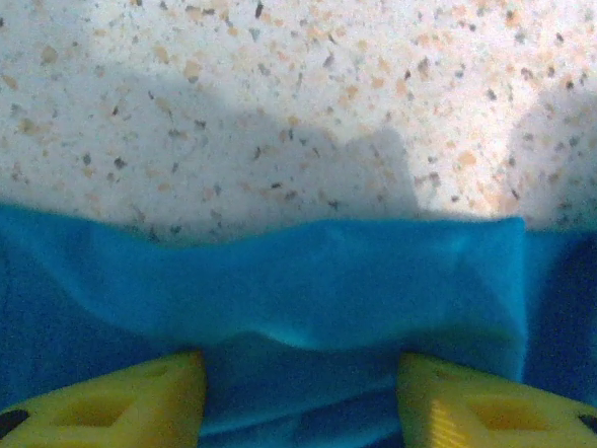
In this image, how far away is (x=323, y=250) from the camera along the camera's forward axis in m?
0.082

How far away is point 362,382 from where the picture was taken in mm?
88

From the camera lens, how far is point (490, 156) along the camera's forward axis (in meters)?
0.089

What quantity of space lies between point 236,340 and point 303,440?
0.028 metres

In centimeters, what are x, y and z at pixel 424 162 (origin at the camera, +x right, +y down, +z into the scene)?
(2.8, -1.4, 8.9)

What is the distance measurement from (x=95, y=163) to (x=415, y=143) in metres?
0.072

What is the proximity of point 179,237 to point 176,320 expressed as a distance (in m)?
0.019

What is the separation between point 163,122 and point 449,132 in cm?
6.4

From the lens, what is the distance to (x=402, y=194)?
90 mm

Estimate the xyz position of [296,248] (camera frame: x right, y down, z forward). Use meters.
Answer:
(0.000, 0.005, 0.083)

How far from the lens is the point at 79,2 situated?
8.4 centimetres

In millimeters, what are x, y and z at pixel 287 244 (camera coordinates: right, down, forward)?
(-2, 4, 83)

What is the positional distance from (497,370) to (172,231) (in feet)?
0.255

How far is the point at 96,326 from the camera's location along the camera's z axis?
0.085 meters

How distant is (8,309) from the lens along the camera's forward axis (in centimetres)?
8.6

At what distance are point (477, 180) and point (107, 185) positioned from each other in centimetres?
8.4

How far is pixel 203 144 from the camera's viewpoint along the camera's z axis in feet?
0.289

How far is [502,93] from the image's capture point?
3.43 inches
